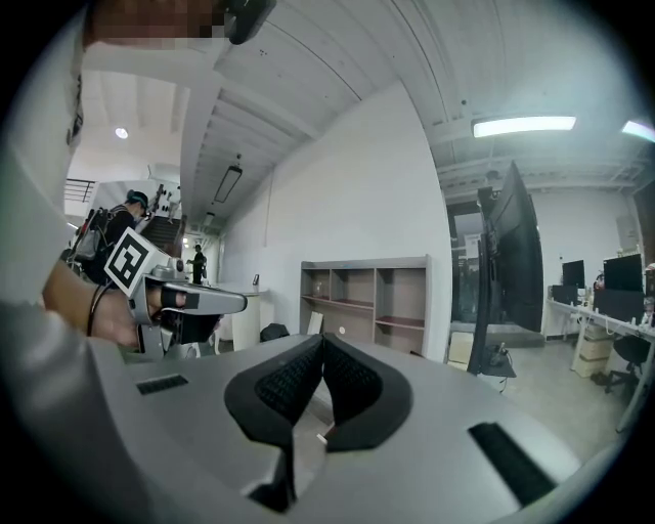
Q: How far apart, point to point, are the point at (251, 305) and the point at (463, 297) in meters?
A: 3.58
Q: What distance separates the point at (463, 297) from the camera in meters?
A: 2.43
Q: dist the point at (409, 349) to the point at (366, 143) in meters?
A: 1.45
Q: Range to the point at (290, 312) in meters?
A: 1.50
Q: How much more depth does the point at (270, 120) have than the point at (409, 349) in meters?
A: 0.65
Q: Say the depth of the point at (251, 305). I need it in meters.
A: 1.38
